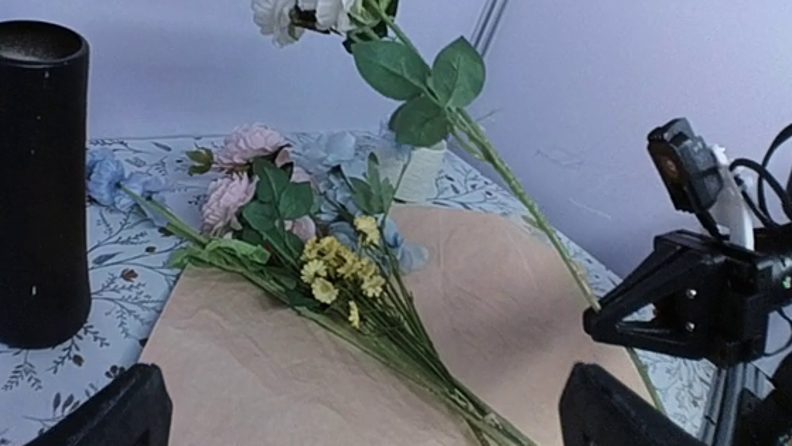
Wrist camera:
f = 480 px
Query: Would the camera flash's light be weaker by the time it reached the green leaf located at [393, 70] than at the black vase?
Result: yes
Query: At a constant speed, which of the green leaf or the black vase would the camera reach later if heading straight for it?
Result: the green leaf
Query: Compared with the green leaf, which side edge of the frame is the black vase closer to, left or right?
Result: left
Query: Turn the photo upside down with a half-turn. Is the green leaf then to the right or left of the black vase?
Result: left
